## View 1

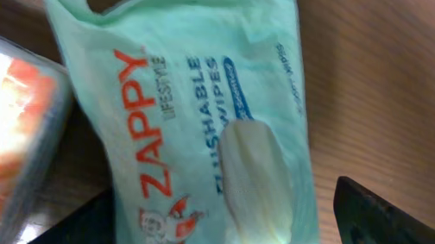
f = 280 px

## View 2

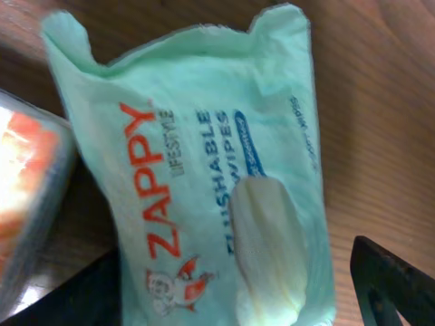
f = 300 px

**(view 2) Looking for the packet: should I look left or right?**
left

